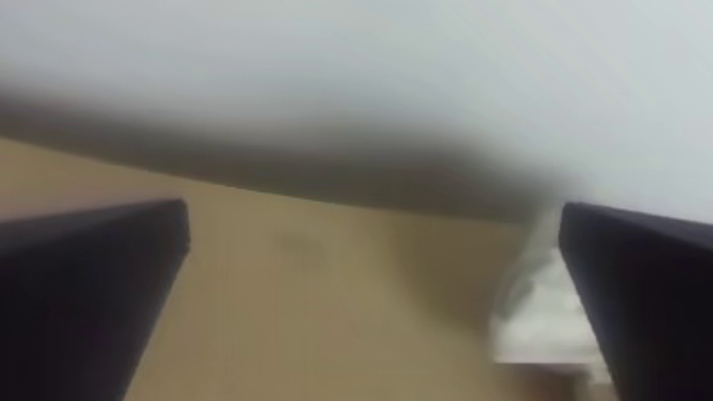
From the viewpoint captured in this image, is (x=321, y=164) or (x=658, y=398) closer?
(x=658, y=398)

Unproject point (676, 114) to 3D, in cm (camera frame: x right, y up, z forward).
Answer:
(28.9, 6.7, 50.5)

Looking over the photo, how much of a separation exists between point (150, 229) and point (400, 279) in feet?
0.987

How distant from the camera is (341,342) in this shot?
0.353m

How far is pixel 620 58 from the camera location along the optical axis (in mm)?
465

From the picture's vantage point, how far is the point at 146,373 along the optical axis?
317mm

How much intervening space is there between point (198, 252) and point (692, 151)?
17.99 inches

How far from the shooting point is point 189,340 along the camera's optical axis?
1.101ft

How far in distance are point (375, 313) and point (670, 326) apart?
0.981 feet

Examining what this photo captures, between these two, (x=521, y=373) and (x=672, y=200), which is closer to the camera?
(x=521, y=373)

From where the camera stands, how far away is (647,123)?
51.4cm

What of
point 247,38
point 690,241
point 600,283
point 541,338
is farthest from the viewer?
point 247,38

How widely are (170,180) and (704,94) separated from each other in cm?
45.1

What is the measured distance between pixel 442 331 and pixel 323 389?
8.1 centimetres

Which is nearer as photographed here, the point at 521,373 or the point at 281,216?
the point at 521,373

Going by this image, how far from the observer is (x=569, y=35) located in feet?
1.481

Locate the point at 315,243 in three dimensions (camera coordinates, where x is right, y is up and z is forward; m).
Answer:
(-0.026, -0.028, 0.397)

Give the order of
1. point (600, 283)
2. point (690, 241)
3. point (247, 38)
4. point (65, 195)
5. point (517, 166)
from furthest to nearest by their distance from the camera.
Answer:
point (517, 166) → point (247, 38) → point (65, 195) → point (600, 283) → point (690, 241)

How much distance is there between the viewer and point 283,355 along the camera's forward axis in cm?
34.2

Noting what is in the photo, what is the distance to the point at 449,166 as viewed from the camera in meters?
0.561

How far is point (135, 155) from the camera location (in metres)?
0.572

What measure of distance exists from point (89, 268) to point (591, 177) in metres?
0.552

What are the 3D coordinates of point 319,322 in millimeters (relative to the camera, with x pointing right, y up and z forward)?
(-22, -73, 360)
